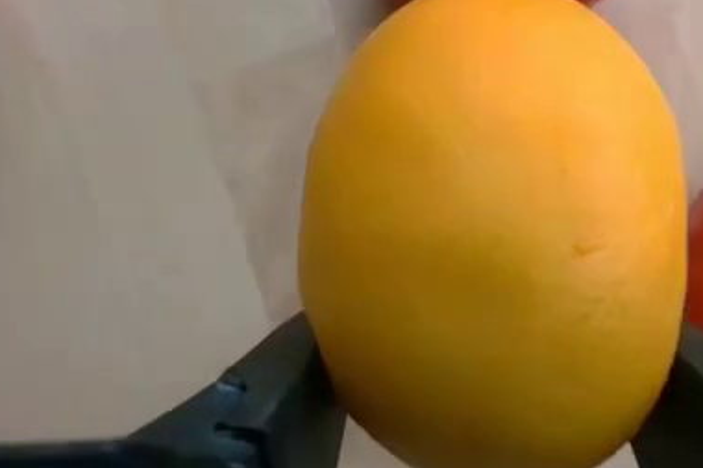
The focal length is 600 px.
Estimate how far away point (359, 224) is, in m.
0.07
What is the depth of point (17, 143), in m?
0.17
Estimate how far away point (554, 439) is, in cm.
7.0
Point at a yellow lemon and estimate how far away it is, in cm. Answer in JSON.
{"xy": [491, 224], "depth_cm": 6.7}
